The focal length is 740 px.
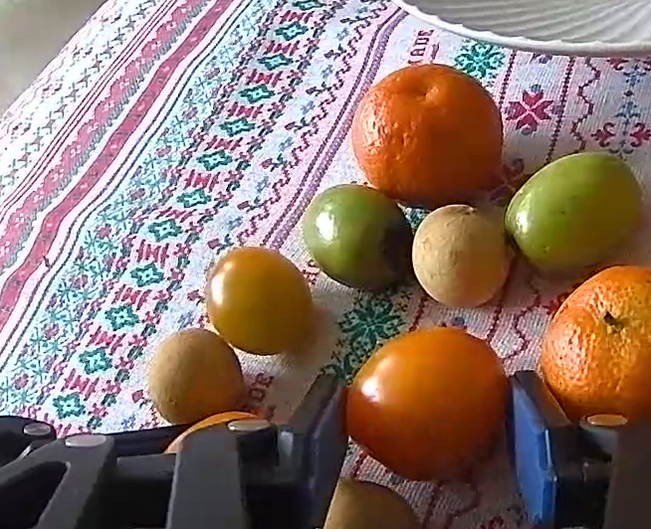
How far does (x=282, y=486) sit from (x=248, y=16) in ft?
0.915

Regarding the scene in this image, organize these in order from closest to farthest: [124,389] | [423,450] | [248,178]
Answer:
1. [423,450]
2. [124,389]
3. [248,178]

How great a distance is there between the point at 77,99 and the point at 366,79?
174 millimetres

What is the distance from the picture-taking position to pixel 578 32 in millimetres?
183

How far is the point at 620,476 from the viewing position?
3.10 inches

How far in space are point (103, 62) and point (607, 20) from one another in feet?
0.899

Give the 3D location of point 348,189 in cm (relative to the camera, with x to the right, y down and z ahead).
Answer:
(0.6, -2.0, 19.8)

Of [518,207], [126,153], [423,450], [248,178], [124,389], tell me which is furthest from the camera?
[126,153]

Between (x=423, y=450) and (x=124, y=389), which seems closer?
(x=423, y=450)

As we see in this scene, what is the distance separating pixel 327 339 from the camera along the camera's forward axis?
0.200 metres

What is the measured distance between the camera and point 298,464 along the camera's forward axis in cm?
10.1

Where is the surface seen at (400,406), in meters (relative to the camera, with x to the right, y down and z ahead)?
(0.015, 0.029, 0.151)

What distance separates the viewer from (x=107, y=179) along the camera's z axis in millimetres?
300

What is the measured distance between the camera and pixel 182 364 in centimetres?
18.6

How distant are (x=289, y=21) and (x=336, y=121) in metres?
0.074

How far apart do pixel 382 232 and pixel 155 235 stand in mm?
100

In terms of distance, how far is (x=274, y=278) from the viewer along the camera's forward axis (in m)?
0.193

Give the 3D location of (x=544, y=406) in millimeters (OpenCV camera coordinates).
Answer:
(34, 23, 112)

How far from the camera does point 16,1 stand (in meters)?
1.621

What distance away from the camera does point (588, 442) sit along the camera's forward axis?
95 mm

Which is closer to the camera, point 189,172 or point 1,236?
point 189,172

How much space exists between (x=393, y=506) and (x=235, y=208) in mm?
134
